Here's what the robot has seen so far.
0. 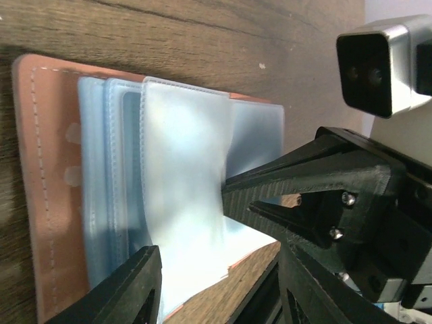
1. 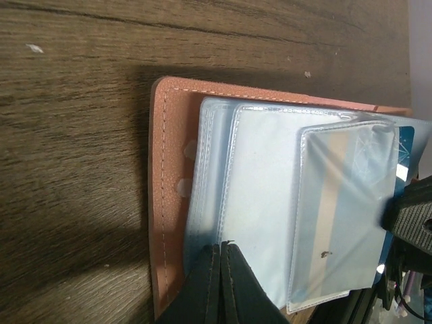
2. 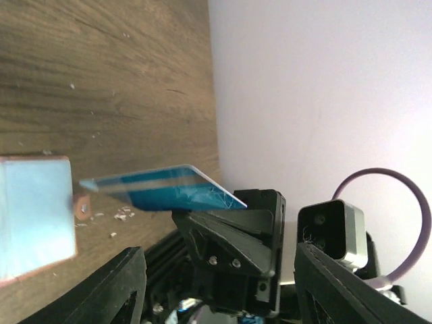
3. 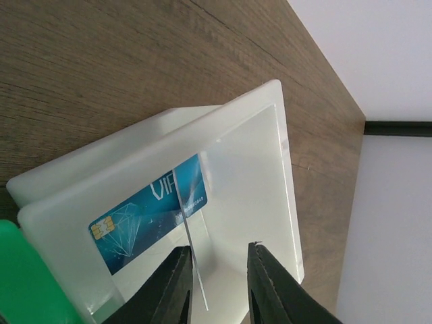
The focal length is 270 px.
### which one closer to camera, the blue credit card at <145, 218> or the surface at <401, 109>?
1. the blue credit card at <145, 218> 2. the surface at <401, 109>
1

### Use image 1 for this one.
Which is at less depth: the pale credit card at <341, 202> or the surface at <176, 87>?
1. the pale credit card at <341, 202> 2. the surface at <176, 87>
2

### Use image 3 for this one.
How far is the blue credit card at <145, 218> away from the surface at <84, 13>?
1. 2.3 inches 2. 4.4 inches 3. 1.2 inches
2

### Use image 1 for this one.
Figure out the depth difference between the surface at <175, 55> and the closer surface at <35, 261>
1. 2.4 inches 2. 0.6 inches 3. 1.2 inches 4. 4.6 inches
3

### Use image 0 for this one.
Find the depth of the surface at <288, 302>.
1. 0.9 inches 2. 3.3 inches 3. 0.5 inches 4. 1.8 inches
2

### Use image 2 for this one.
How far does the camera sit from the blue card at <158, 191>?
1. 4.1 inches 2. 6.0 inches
2

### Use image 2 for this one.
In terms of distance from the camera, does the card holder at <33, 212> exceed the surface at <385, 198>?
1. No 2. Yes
1

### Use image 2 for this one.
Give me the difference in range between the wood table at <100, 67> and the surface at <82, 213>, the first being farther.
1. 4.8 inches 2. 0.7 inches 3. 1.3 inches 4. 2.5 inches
4

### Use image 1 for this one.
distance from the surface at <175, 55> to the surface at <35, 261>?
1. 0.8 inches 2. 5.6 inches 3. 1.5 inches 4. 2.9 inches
4

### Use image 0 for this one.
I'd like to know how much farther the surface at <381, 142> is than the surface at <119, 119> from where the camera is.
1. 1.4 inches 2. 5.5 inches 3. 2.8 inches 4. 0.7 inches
3

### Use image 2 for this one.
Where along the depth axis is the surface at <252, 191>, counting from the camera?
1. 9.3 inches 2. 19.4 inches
1

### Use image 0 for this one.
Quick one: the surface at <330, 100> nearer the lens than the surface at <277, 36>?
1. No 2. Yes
1

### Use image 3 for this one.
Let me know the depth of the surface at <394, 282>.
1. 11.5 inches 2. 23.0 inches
2

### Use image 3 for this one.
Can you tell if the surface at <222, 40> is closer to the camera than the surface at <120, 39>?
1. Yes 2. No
2

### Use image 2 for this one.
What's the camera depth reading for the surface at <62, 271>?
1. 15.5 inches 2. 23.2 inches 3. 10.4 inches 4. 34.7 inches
3

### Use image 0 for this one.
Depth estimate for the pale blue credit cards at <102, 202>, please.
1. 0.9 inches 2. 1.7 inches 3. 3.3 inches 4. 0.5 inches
3

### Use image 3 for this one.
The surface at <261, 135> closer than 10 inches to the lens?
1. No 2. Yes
2

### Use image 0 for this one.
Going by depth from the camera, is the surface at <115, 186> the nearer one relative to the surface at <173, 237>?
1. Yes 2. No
1

